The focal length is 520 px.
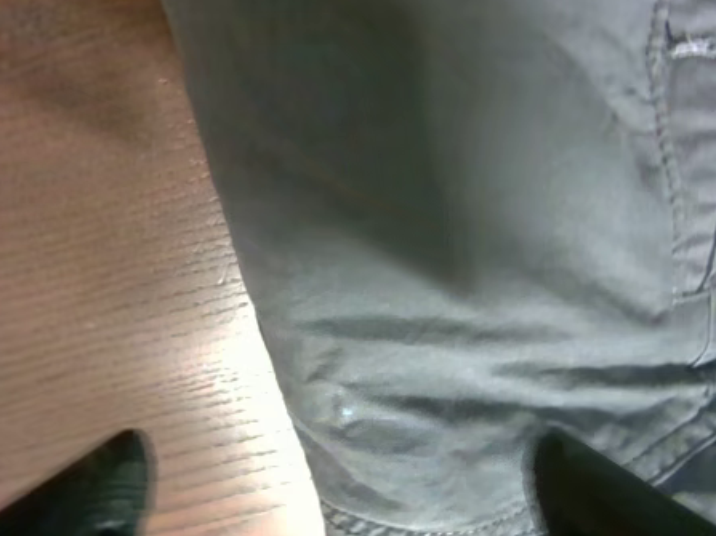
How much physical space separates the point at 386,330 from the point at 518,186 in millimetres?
66

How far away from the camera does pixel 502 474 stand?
8.52 inches

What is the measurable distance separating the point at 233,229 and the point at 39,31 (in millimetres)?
74

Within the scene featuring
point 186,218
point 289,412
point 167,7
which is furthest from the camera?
point 289,412

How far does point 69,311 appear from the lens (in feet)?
0.54

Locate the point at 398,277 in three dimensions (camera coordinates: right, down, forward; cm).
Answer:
(1.3, 0.3, 17.8)

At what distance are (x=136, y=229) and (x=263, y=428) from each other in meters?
0.09

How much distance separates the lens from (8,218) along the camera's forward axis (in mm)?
150

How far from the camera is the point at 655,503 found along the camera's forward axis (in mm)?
65

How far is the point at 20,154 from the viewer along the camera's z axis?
144 millimetres

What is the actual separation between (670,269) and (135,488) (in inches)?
7.66

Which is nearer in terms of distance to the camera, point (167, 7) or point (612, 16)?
point (167, 7)

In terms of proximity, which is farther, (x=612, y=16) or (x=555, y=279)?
(x=555, y=279)

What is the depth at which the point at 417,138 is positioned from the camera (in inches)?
6.44

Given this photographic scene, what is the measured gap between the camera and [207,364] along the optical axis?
7.01 inches

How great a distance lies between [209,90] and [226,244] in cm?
4.6

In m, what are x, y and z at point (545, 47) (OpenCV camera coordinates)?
(0.057, -0.067, 0.159)

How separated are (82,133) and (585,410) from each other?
209 millimetres

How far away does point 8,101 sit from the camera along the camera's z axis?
13.9cm

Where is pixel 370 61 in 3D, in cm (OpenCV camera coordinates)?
(0.4, -6.0, 15.2)

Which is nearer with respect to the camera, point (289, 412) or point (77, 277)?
point (77, 277)

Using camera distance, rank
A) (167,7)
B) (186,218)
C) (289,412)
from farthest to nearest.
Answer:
(289,412) > (186,218) > (167,7)

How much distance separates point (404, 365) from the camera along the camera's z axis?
0.19m
